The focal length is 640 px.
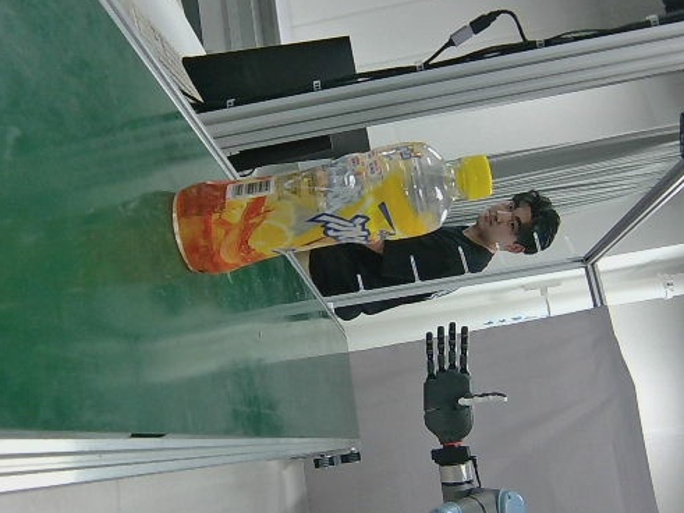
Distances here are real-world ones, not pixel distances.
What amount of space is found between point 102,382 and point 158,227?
13.4cm

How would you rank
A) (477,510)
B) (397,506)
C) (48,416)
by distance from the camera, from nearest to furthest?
1. (48,416)
2. (477,510)
3. (397,506)

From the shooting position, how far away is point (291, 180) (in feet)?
1.439

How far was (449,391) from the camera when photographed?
4.745 feet

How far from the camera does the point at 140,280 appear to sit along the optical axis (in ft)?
1.178

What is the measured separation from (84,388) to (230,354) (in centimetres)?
24.6

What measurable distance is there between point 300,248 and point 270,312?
11.70 inches

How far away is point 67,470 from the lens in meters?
0.261

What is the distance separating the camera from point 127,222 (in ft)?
1.163

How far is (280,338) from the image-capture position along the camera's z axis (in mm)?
768

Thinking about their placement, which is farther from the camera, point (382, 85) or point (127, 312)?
point (382, 85)

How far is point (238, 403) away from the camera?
52.1 centimetres

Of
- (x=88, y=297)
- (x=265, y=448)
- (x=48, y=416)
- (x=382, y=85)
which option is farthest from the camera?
(x=382, y=85)

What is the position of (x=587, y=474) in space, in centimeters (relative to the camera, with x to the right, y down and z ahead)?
(65.7, 58.5, 172.6)

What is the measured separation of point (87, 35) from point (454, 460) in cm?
127.0

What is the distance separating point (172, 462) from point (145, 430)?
0.165 feet

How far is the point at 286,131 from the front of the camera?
2.674 feet

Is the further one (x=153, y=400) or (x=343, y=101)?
(x=343, y=101)

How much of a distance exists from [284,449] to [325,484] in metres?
1.173

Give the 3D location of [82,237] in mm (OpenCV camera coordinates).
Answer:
(-121, -9, 298)

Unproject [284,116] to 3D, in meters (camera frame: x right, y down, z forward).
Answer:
(-0.071, -0.174, 0.801)

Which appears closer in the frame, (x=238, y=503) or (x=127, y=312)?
(x=127, y=312)

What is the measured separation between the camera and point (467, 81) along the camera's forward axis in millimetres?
783
